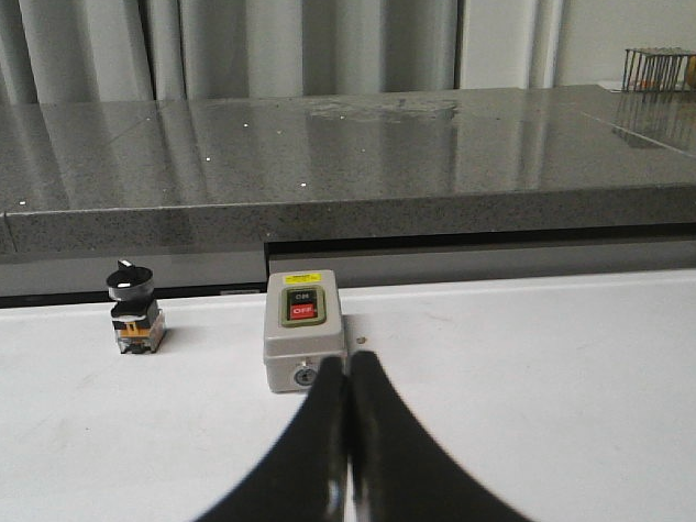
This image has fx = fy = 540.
From where the picture was taken, pixel column 463, row 58 is about one hundred ten centimetres away.
The camera's distance to pixel column 35, row 67 is greater than its distance to pixel column 318, row 224 by fifty-one centimetres.
Relative to the camera, pixel column 218, row 279 sits at a depth of fifty-four centimetres.
The z-distance from the camera to pixel column 532, row 190 is fifty-one centimetres.
The real-world distance between pixel column 532, row 190 and pixel column 218, row 279 is approximately thirty-two centimetres.
When pixel column 518, row 87 and pixel column 636, row 315 are compared by distance to the camera, the closer is pixel column 636, row 315.
